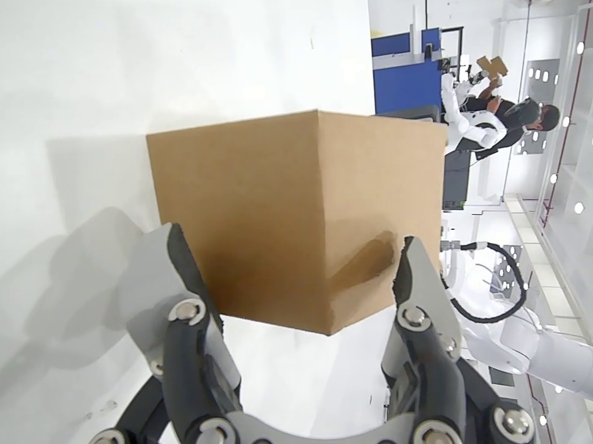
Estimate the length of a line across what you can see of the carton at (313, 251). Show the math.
Real size ≈ 7.9 cm
Opposite edges: (293, 113), (325, 335)
Size in the image = √((325 - 293)² + (335 - 113)²) = 224 px
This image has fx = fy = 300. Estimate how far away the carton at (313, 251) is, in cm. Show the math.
Distance = focal length × real size / size in the image = 300 × 7.9 / 224 = 10.6 cm
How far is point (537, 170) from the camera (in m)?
6.04
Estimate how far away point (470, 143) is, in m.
2.25
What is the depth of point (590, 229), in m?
5.31
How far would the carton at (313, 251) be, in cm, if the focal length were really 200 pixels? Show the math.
Distance = focal length × real size / size in the image = 200 × 7.9 / 224 = 7.1 cm
